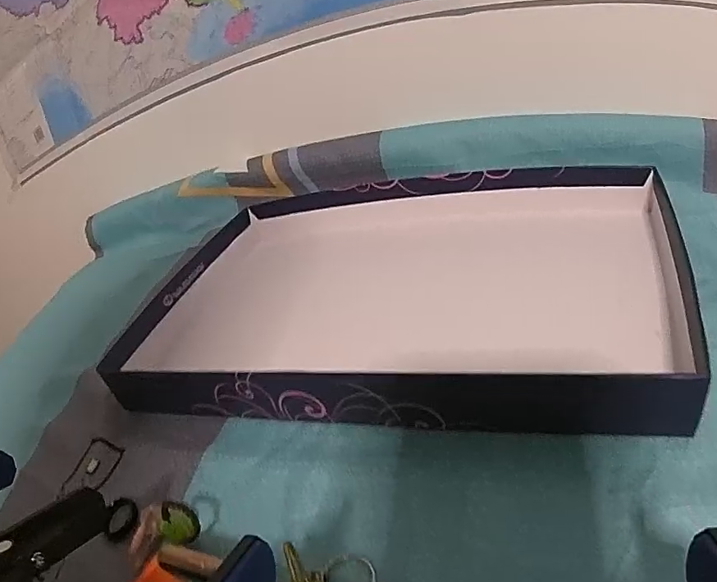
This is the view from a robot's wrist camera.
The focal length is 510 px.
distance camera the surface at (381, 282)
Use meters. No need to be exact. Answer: 0.29 meters
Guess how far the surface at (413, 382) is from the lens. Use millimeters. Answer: 175 millimeters
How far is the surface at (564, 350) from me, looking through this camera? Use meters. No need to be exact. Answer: 0.20 meters
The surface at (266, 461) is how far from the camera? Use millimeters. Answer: 204 millimeters
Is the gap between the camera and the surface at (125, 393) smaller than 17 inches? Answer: yes
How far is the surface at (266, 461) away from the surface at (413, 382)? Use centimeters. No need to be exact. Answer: 8 centimeters
